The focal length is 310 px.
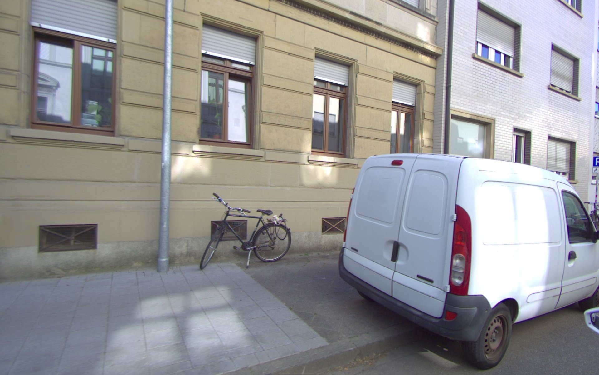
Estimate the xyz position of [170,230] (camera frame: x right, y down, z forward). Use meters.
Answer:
(-2.07, 0.61, 4.84)

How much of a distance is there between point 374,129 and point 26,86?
6.23m

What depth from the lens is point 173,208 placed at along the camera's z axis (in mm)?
4901

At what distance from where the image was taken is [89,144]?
4.40 metres

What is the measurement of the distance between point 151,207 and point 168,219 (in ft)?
1.02

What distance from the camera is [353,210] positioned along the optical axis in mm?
3433

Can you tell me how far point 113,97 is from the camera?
4.54 m

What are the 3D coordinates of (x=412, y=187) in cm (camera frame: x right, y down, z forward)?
(99, -2, 277)

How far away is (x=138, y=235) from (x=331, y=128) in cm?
860

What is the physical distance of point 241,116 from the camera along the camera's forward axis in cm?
648

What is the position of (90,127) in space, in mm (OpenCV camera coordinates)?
(-3223, -910, 4679)

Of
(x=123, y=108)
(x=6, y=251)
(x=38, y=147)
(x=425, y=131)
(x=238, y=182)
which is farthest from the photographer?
(x=425, y=131)

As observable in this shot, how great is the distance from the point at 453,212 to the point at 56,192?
489 centimetres

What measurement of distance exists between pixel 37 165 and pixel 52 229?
2.80 feet

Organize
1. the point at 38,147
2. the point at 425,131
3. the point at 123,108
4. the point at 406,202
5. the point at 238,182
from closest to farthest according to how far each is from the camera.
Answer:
the point at 406,202 < the point at 38,147 < the point at 123,108 < the point at 238,182 < the point at 425,131

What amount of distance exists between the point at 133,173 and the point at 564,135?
14545mm

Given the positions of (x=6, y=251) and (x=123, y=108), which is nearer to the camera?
(x=6, y=251)

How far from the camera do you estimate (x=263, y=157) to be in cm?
575

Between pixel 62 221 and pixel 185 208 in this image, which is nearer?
pixel 62 221

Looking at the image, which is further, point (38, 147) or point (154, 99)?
point (154, 99)

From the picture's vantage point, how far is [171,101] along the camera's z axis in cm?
496

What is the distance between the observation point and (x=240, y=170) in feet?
18.2

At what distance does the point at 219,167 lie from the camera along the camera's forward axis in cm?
534
